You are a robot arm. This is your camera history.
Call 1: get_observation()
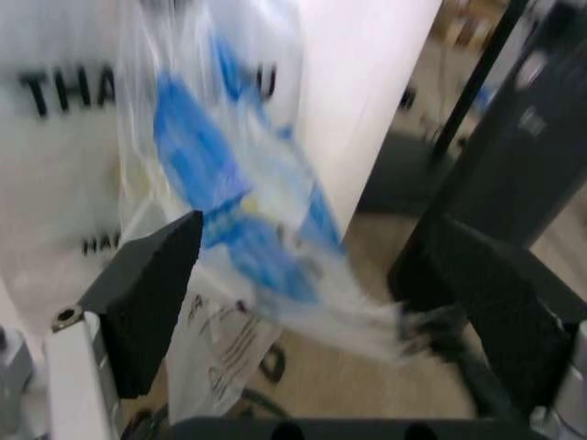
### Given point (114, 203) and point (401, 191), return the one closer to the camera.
point (114, 203)

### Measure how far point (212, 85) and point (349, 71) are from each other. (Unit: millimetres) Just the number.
275

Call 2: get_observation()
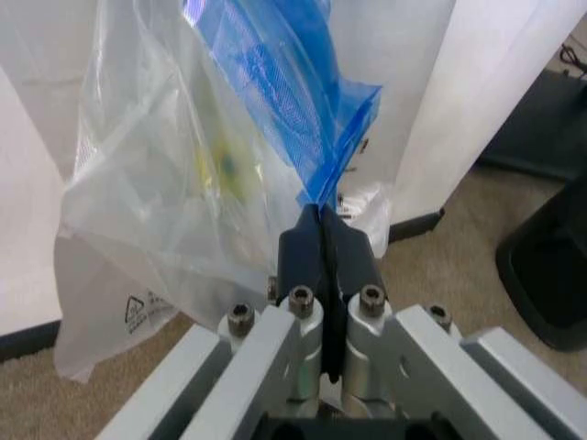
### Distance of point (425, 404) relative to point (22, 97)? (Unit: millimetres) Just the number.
259

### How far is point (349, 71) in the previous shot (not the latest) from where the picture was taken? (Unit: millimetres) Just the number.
497

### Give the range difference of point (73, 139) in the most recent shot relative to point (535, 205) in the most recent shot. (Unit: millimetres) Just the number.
-621

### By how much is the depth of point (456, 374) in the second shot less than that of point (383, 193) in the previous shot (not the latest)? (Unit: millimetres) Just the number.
1002

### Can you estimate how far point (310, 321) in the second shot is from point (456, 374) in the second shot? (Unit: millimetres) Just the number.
38

